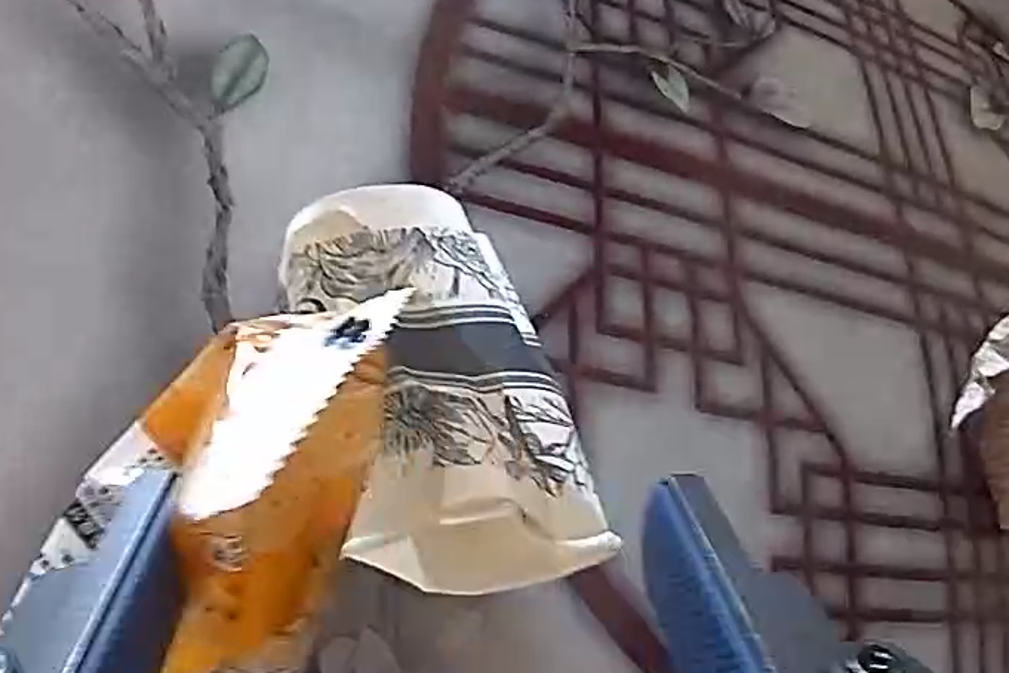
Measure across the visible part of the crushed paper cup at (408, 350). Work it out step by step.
Physical size ≈ 9.5 cm
Endpoints: (348, 190), (499, 593)
Apparent size = √((499 - 348)² + (593 - 190)²) = 430 px
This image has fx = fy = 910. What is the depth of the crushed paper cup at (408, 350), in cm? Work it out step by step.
Depth = focal length · physical size / apparent size = 910 · 9.5 / 430 = 20.1 cm
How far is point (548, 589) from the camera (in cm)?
21.7
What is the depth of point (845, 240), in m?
0.314
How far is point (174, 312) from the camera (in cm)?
22.6
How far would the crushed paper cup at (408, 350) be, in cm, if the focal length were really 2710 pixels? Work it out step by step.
Depth = focal length · physical size / apparent size = 2710 · 9.5 / 430 = 59.9 cm
